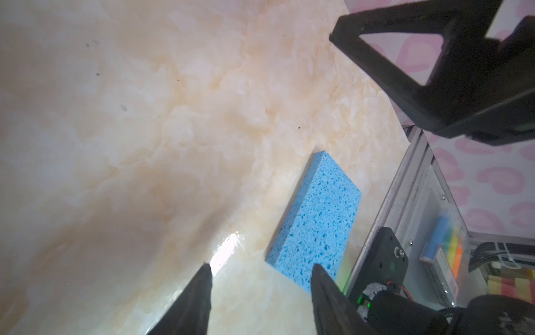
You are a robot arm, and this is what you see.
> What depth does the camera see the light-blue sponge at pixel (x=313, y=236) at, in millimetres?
It's roughly 178 millimetres from the lens.
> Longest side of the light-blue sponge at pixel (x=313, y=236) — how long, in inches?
Maybe 4.6 inches.
